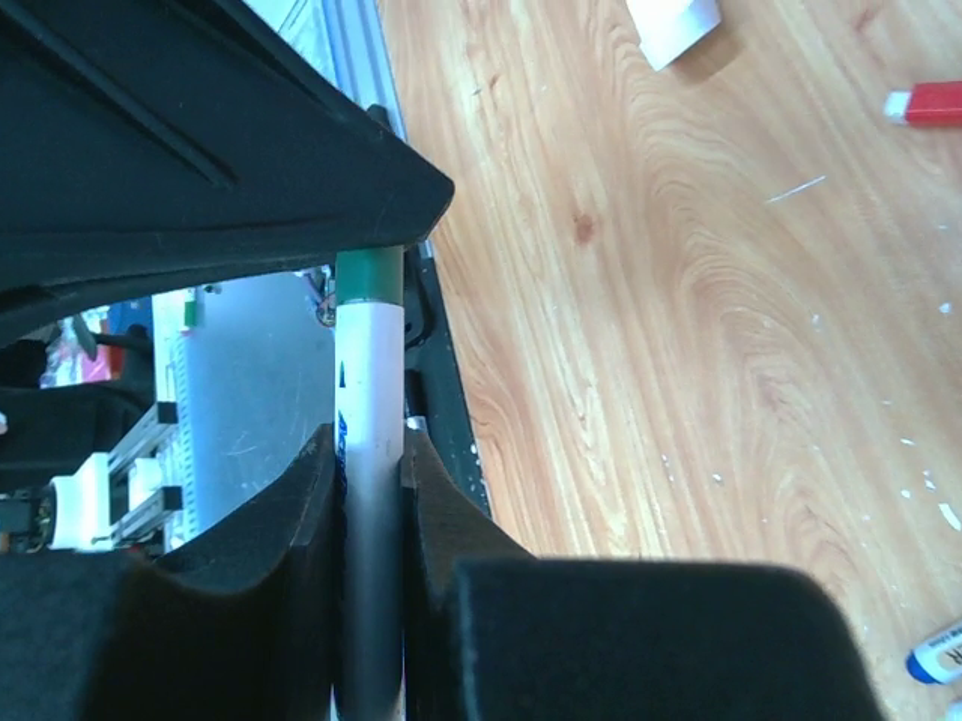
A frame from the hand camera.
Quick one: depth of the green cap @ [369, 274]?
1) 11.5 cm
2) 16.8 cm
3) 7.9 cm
1) 11.5 cm

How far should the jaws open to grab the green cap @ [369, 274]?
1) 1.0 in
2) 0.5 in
2) 0.5 in

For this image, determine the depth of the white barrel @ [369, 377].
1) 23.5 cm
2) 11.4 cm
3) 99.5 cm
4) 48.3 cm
2) 11.4 cm

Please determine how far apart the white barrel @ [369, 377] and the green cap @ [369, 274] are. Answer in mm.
18 mm

